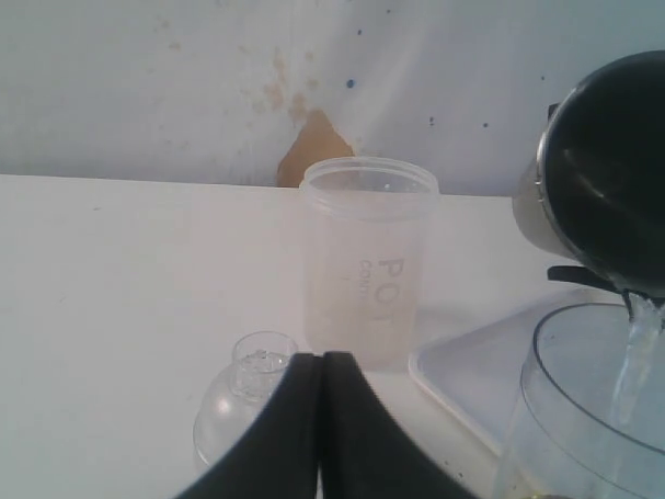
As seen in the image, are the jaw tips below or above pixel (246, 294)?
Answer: below
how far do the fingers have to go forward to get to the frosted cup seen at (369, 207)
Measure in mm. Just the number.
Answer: 233
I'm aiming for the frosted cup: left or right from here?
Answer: right
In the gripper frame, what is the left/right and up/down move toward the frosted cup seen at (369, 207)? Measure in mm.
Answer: right: 35; down: 31
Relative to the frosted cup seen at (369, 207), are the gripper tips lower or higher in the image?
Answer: lower
